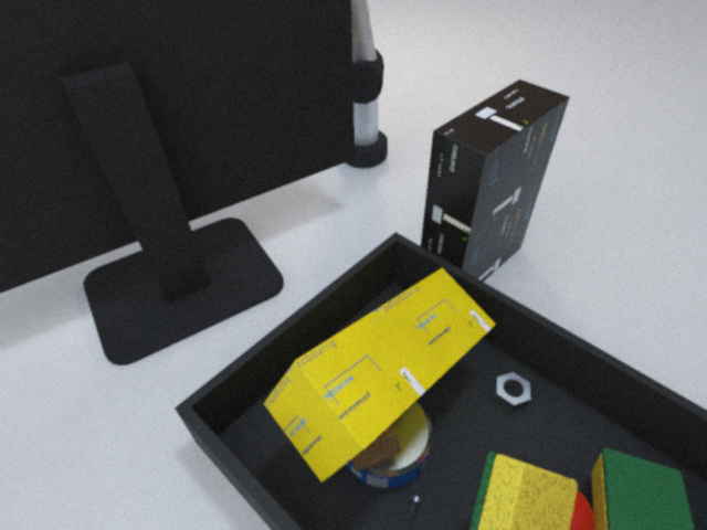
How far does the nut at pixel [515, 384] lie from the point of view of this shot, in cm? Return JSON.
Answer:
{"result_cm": 48.3}
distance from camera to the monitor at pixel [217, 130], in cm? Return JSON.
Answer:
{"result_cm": 49.6}
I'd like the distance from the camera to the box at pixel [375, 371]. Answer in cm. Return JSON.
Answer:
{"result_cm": 34.6}
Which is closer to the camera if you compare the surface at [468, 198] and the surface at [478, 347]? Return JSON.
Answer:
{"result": "surface at [468, 198]"}
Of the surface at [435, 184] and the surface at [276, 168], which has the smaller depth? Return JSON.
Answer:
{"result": "surface at [435, 184]"}
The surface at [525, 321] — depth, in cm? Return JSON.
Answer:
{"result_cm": 47.1}
